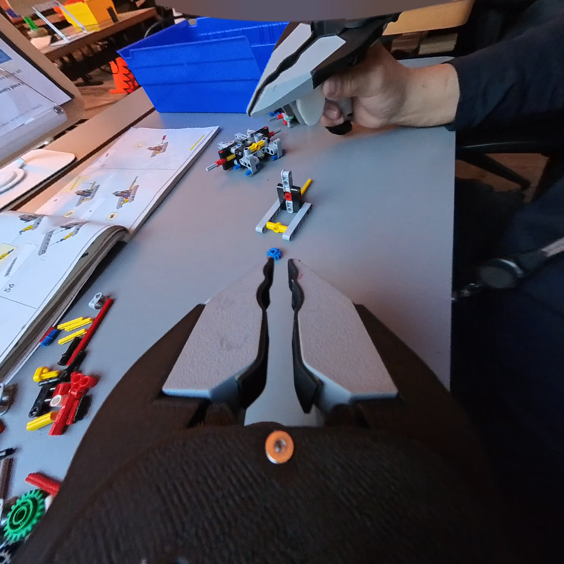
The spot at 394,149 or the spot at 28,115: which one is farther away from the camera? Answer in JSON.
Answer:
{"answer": "spot at 28,115"}
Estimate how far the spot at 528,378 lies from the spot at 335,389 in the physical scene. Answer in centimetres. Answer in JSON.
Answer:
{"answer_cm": 19.6}
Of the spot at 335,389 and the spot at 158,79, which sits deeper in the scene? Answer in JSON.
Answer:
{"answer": "spot at 158,79"}
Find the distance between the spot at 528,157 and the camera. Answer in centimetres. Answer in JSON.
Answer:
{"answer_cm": 120.6}
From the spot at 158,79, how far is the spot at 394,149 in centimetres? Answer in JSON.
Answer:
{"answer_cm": 45.6}
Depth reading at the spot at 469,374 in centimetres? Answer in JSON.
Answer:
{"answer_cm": 19.0}
